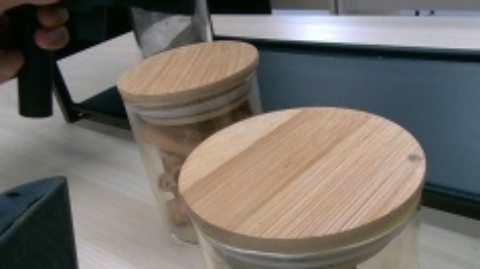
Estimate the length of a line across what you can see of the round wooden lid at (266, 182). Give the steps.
True size ≈ 6.9 cm
Endpoints: (179, 182), (422, 182)
Size in pixels = 422 - 179 = 243 px
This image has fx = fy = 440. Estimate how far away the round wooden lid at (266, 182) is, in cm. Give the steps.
Distance = focal length · true size / size in pixels = 440 · 6.9 / 243 = 12.5 cm
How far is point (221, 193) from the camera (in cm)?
12.7
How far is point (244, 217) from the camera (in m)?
0.12
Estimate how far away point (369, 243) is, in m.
0.11
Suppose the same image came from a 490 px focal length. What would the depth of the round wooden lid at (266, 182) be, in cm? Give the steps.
Distance = focal length · true size / size in pixels = 490 · 6.9 / 243 = 13.9 cm
